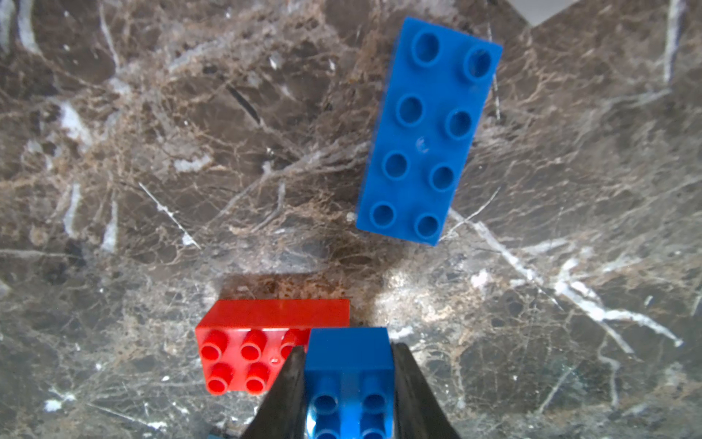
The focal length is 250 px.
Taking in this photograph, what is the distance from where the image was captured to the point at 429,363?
0.131m

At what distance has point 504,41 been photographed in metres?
0.091

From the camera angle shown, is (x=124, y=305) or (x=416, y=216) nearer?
(x=416, y=216)

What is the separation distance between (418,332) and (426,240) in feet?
0.193

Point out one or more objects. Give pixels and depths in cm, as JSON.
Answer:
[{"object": "dark blue long brick", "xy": [428, 128], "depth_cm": 8.1}, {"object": "small blue brick", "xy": [348, 353], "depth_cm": 8.6}, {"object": "red bar", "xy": [244, 342], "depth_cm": 9.9}]

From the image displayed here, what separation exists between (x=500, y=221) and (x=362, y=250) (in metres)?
0.063

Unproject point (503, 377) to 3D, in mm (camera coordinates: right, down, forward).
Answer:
(85, 82, 135)

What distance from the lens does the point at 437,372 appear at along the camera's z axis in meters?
0.133

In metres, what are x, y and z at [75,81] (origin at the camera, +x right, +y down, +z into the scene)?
(-0.104, -0.049, 0.093)

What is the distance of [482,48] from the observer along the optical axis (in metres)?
0.072

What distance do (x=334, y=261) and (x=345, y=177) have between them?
37 millimetres

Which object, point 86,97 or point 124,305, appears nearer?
point 86,97

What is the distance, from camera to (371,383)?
0.081 m

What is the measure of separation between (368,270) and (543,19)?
0.369ft

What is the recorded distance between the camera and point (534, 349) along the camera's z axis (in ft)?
0.426

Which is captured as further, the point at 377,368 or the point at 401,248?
the point at 401,248

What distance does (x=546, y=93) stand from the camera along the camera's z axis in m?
0.096

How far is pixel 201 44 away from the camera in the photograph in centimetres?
9.0
